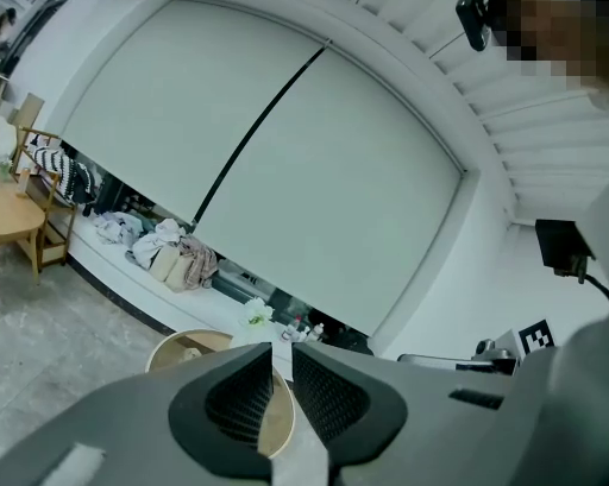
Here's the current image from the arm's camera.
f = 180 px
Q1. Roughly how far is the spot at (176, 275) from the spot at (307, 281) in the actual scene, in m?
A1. Estimated: 0.896 meters.

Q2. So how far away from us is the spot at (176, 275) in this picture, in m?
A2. It's about 0.900 meters away.

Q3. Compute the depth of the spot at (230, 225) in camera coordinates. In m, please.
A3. It's roughly 1.163 meters from the lens.

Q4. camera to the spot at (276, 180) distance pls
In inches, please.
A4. Somewhere near 47.0 inches.

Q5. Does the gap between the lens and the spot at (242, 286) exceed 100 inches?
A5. no

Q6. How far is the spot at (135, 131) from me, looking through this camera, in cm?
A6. Its depth is about 89.3 centimeters.

